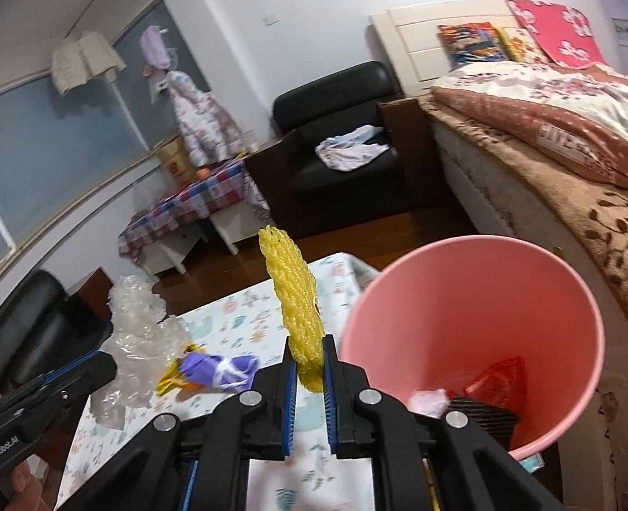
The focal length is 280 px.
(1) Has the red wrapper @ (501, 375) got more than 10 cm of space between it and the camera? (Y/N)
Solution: Y.
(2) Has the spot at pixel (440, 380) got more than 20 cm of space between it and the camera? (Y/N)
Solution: Y.
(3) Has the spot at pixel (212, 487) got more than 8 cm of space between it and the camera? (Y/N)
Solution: N.
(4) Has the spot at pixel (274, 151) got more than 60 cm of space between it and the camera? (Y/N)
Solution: Y.
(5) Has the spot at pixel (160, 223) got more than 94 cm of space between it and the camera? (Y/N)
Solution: Y.
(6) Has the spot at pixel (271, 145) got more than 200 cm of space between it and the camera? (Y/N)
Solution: N.
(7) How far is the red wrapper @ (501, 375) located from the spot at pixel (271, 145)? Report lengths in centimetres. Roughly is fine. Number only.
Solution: 136
